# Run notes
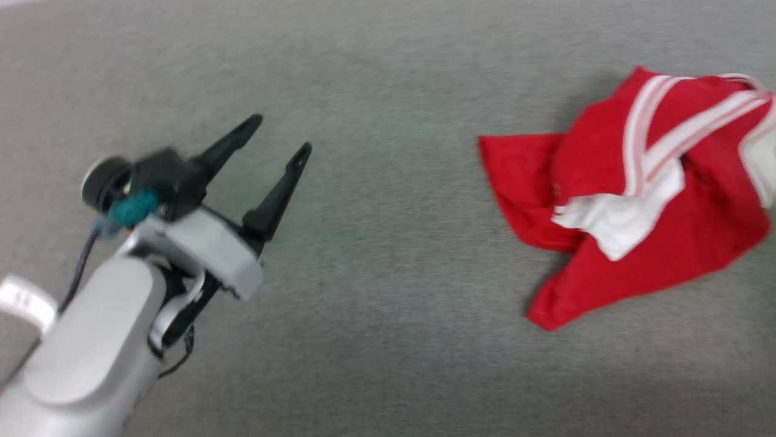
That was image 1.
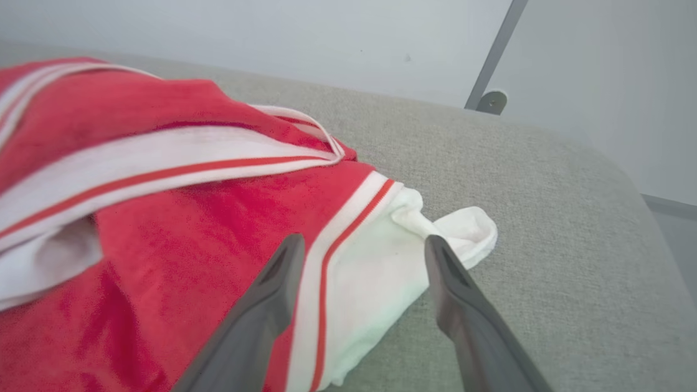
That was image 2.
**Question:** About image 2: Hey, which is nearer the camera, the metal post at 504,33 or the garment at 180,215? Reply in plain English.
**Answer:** Between the metal post at 504,33 and the garment at 180,215, the lens is nearest to the garment.

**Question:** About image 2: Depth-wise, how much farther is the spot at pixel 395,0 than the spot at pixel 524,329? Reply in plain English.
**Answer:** With the spot at pixel 524,329 set to zero depth, the spot at pixel 395,0 sits at 18.7 centimeters.

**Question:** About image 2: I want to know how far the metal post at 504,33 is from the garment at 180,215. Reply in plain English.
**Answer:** The real-world distance between the metal post at 504,33 and the garment at 180,215 is approximately 42.4 centimeters.

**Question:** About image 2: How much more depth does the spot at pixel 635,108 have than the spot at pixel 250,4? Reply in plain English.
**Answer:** The depth of the spot at pixel 635,108 exceeds that of the spot at pixel 250,4 by 6.4 centimeters.

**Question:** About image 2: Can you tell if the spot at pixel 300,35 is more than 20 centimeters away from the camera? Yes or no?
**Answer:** Yes.

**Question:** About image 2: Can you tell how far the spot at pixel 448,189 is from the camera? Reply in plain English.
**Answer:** From the lens, the spot at pixel 448,189 is about 22.4 centimeters away.

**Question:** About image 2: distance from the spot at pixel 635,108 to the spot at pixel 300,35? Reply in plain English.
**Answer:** The distance separating the spot at pixel 635,108 and the spot at pixel 300,35 is roughly 51.0 centimeters.

